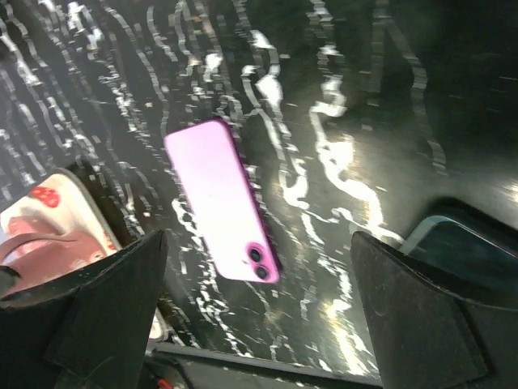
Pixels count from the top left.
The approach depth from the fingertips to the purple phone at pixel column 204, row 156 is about 10.8cm.
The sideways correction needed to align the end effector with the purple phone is 4.4cm to the left.
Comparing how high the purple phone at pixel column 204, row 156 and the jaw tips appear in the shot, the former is higher.
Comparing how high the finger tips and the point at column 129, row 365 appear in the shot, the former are higher.
